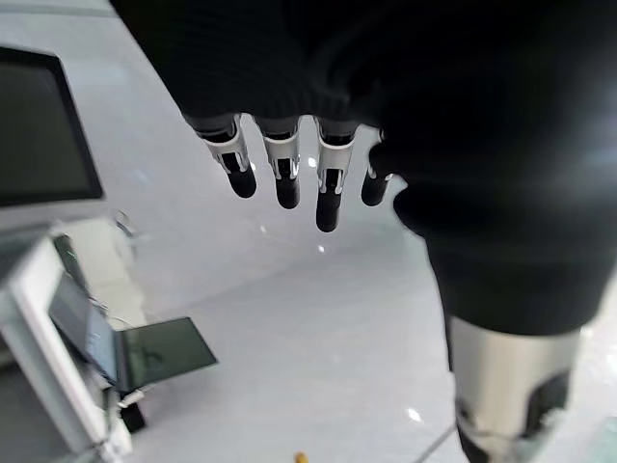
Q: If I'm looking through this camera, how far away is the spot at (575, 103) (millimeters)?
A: 44 mm
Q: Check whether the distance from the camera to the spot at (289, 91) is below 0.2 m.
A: yes
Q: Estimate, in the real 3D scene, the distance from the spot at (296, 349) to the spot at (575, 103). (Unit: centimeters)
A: 95.1 cm
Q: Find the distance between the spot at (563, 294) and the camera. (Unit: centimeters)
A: 6.5 cm
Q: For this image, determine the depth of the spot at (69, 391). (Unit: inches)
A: 23.9 in
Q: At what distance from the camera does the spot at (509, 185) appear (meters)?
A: 0.053 m
